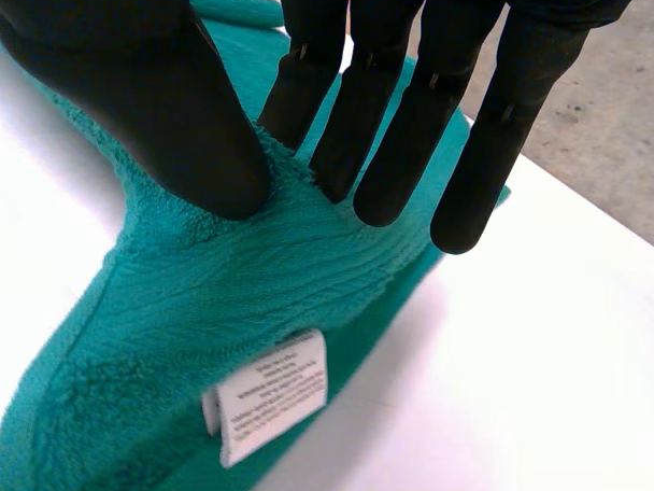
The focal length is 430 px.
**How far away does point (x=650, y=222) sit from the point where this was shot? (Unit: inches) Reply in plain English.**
Its depth is about 19.3 inches.

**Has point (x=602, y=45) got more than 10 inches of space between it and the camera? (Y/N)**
Y.

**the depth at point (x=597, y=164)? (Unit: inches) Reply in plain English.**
Around 19.9 inches.

